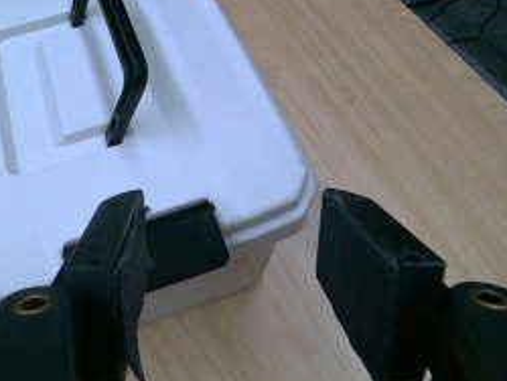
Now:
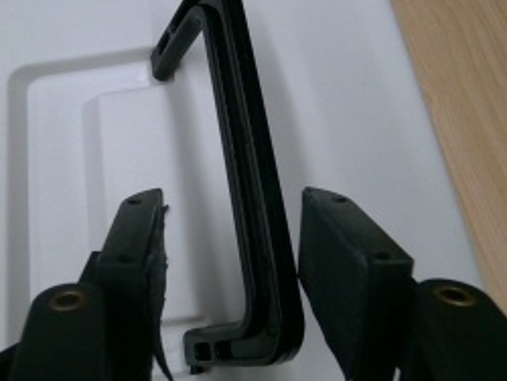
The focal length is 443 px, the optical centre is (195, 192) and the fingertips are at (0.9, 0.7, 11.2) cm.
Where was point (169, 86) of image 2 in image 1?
[82, 28]
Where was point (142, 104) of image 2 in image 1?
[68, 39]
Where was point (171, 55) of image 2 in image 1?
[79, 9]
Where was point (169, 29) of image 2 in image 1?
out of view
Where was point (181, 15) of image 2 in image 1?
out of view
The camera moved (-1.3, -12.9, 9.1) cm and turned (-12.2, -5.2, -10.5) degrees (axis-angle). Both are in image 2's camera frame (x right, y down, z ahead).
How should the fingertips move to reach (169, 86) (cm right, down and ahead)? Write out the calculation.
Same point in image 1: (82, 28)
Lens distortion: small
With the camera's turn undone = (82, 28) rotated by (12.2, 5.2, 10.5) degrees = (157, -103)
Shift in y = -103 - 86 = -189 px
Pixels from centre = -103 - 192 = -295 px
Depth = (focal length * move down - pixels from centre * move ahead) / shift = (443 * (-12.9) - (-295) * 9.1) / (-189) = (-5714.7 - (-2684.5)) / (-189) = -3030.2 / (-189) = 16.0 cm
Right of the camera = (x - centre x) * depth / focal length = (169 - 195) * 16.0 / 443 = -0.9 cm
Down from the camera = (y - centre y) * depth / focal length = (86 - 192) * 16.0 / 443 = -3.8 cm
From the fingertips = (right, down, depth) - fingertips = (-0.9, -3.8, 16.0) - (0.9, 0.7, 11.2) = (-1.8, -4.5, 4.8) cm
Between the fingers? no
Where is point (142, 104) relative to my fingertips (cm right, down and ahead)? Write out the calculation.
Same point in image 1: (68, 39)
Lens distortion: small
With the camera's turn undone = (68, 39) rotated by (12.2, 5.2, 10.5) degrees = (141, -92)
Shift in y = -92 - 104 = -196 px
Pixels from centre = -92 - 192 = -284 px
Depth = (focal length * move down - pixels from centre * move ahead) / shift = (443 * (-12.9) - (-284) * 9.1) / (-196) = (-5714.7 - (-2584.4)) / (-196) = -3130.3 / (-196) = 16.0 cm
Right of the camera = (x - centre x) * depth / focal length = (142 - 195) * 16.0 / 443 = -1.9 cm
Down from the camera = (y - centre y) * depth / focal length = (104 - 192) * 16.0 / 443 = -3.2 cm
From the fingertips = (right, down, depth) - fingertips = (-1.9, -3.2, 16.0) - (0.9, 0.7, 11.2) = (-2.8, -3.9, 4.8) cm
Between the fingers? no
